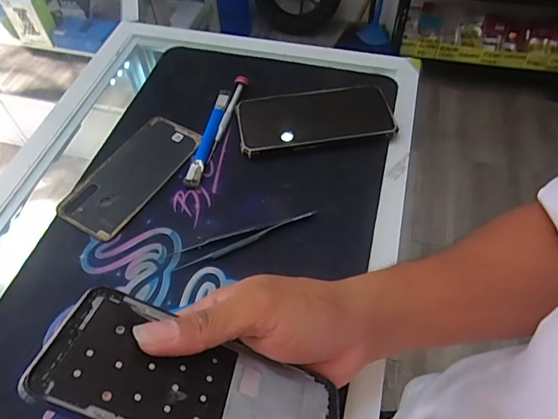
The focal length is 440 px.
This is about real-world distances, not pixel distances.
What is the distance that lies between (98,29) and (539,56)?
5.826 ft

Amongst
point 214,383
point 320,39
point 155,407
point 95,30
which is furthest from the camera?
point 320,39

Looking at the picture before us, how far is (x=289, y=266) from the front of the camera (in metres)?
0.395

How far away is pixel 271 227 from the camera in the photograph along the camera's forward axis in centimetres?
39.5

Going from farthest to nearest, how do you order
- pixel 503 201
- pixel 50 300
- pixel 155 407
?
pixel 503 201, pixel 50 300, pixel 155 407

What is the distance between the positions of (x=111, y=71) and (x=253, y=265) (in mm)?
353

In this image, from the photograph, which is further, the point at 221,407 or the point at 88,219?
the point at 88,219

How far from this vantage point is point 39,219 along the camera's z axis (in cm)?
172.4

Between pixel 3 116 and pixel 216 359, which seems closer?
pixel 216 359

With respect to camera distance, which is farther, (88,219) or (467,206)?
(467,206)

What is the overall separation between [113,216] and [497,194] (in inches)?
69.88

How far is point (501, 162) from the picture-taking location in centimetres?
181.7

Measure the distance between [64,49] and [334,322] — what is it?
1525 millimetres

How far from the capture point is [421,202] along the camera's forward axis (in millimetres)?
1827

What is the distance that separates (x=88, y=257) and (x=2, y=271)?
1.435 meters

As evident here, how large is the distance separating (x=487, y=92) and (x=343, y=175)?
189.6 cm

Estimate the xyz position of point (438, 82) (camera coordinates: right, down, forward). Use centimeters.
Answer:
(69.9, -55.8, 191.5)

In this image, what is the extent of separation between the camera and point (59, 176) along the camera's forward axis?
1808 millimetres

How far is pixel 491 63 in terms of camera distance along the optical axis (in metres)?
1.953

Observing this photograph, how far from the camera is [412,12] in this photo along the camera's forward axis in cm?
198.9

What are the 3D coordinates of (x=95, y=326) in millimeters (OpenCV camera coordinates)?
(-96, 61, 227)

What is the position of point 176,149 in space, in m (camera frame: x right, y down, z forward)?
(-0.109, -0.064, 0.465)

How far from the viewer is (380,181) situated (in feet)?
1.439
